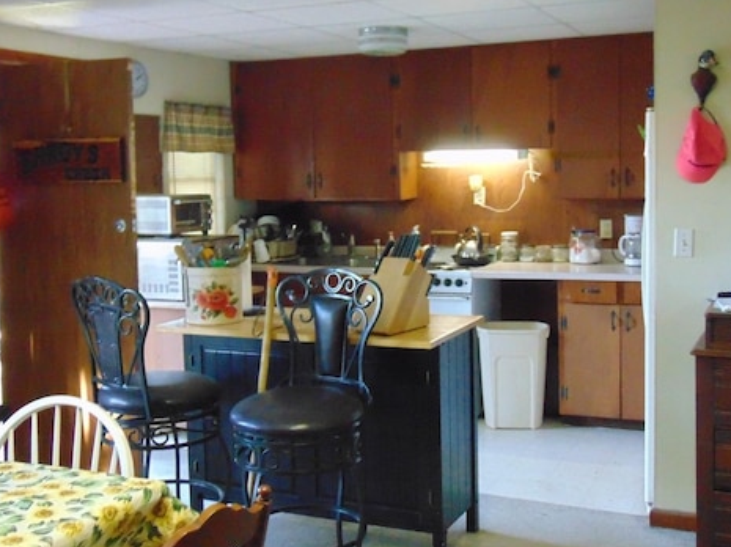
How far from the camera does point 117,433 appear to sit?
231 cm

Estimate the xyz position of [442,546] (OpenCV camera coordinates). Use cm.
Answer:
(28, 99, 348)

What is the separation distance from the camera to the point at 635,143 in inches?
211

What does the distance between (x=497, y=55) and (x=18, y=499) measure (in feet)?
14.0

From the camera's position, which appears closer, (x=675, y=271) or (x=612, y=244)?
(x=675, y=271)

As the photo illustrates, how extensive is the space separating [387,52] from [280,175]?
1.55m

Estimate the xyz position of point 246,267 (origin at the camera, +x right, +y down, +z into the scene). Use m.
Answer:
(-0.49, -0.02, 3.86)

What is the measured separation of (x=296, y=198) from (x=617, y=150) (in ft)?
6.80

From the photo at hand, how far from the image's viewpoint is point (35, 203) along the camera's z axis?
13.9 feet

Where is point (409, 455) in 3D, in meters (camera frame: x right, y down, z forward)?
(0.16, 0.67, 3.51)

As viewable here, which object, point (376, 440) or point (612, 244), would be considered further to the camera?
point (612, 244)

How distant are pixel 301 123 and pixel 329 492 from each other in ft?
9.92

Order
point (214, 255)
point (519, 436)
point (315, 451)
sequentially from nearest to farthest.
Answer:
point (315, 451) → point (214, 255) → point (519, 436)

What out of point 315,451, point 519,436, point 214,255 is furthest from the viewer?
point 519,436

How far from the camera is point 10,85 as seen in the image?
4.23 metres

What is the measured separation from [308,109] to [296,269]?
3.46 feet

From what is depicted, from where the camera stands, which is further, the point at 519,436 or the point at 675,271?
the point at 519,436

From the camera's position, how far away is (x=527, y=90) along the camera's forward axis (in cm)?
555

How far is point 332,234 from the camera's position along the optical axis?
654 cm

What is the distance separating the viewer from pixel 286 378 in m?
3.69

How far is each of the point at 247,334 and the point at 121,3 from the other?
1.50 meters

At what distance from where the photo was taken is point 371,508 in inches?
141

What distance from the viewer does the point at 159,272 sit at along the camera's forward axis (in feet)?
16.6
